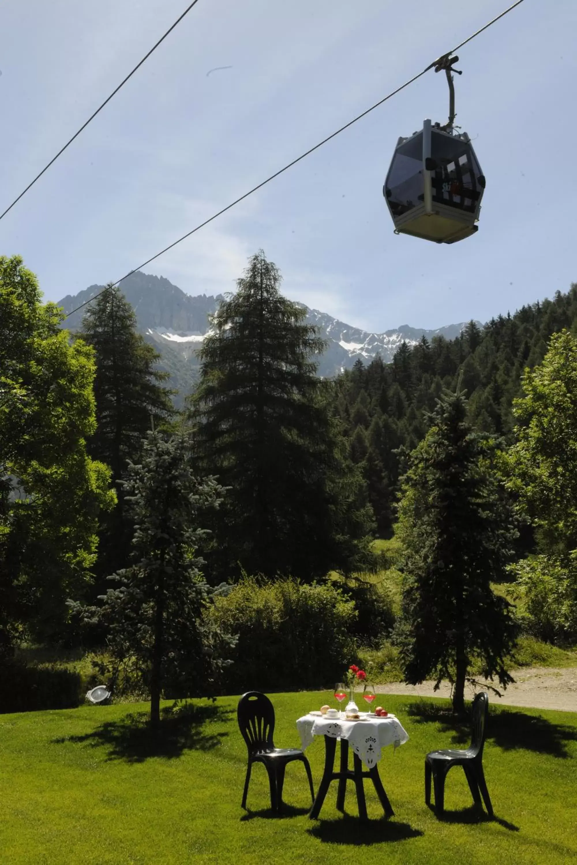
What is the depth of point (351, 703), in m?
8.070
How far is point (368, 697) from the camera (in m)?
8.414
